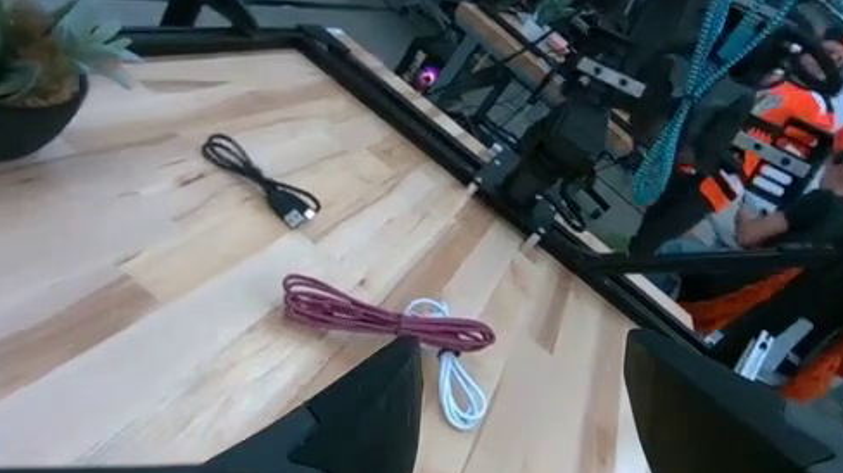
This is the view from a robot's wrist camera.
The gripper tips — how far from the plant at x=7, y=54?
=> about 34.2 cm
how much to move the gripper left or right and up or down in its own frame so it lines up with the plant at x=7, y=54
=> 25.8 cm to the left; 5.7 cm up
